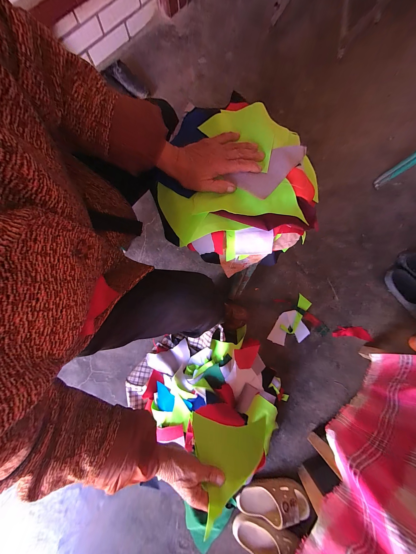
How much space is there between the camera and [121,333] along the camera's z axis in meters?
0.339

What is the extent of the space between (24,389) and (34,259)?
0.393 feet

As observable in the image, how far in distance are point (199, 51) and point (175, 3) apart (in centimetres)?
24.6

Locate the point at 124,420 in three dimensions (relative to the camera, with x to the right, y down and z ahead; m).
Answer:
(-0.149, 0.257, 0.358)

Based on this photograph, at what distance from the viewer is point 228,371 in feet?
1.991

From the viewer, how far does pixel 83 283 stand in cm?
24.5

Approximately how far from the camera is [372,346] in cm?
72.2

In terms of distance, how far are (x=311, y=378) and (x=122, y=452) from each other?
2.141 feet

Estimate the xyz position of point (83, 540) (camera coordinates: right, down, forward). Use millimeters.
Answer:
(-385, 815, 619)

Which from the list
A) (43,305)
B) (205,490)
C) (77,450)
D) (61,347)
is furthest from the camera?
(205,490)

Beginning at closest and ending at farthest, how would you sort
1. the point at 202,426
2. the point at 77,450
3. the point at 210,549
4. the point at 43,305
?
the point at 43,305, the point at 77,450, the point at 202,426, the point at 210,549

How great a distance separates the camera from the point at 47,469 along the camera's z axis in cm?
26.7

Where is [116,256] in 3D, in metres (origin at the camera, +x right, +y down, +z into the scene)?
(-0.174, -0.038, 0.379)

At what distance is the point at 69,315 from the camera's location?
8.94 inches

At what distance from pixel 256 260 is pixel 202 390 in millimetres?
423

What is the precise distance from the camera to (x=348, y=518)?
1.263ft

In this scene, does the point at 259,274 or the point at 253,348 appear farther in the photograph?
the point at 259,274

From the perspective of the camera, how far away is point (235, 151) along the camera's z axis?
348 mm

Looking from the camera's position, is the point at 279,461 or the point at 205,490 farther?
the point at 279,461

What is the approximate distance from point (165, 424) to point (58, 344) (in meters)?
0.504

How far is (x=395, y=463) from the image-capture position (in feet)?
1.318

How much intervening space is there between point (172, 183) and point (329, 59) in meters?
1.351
